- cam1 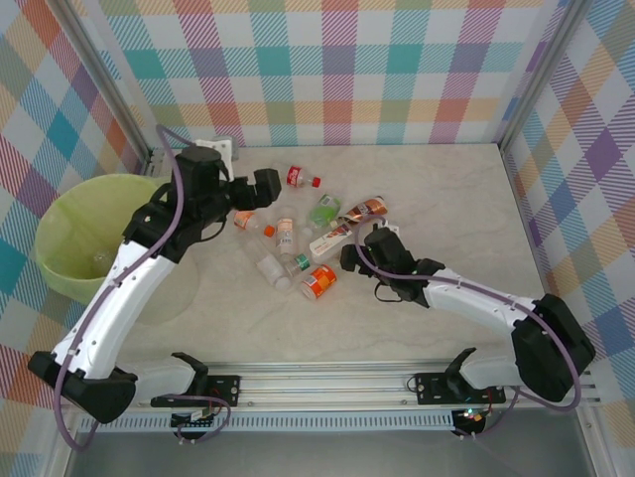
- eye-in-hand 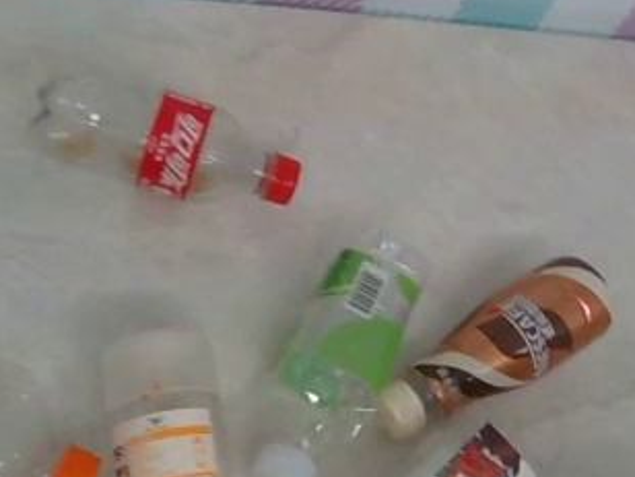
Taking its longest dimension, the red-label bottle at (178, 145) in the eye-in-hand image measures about 5.4cm.
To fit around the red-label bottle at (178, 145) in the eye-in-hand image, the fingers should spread 3.3cm.
